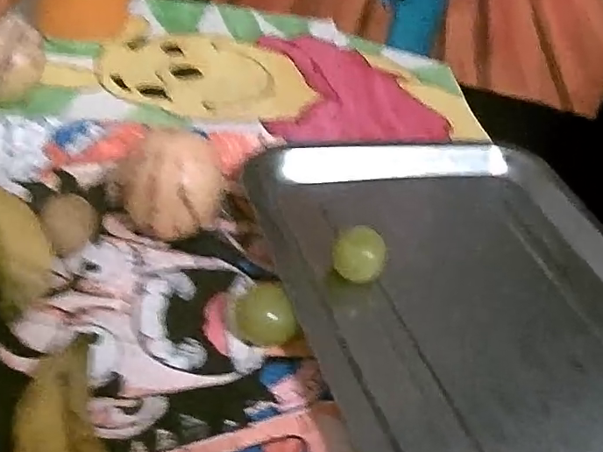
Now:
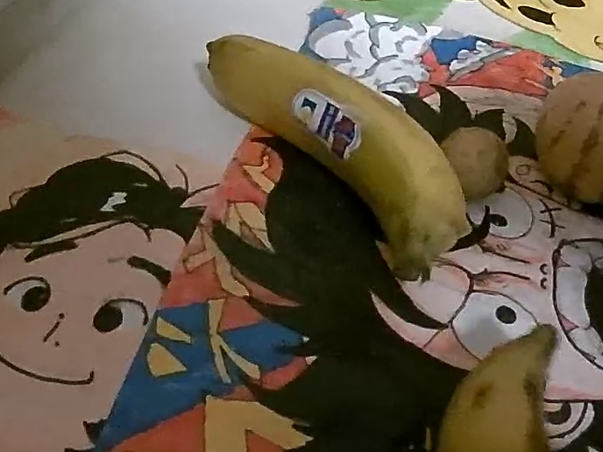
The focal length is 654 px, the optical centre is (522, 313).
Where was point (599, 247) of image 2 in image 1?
[177, 273]
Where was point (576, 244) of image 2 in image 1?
[156, 275]
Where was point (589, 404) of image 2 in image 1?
[160, 397]
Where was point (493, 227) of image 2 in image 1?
[87, 273]
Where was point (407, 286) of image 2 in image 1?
[14, 328]
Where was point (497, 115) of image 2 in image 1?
[102, 183]
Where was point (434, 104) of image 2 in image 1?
[52, 185]
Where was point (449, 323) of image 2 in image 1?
[48, 352]
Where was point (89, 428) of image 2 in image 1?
out of view
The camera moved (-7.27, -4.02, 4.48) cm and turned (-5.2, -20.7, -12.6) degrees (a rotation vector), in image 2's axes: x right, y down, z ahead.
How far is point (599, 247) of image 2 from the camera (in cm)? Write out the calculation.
Same point in image 1: (177, 273)
Lens distortion: too large to triangulate
Estimated depth: about 25.2 cm
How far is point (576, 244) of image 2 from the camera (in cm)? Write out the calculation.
Same point in image 1: (156, 275)
Lens distortion: too large to triangulate
Estimated depth: about 24.8 cm
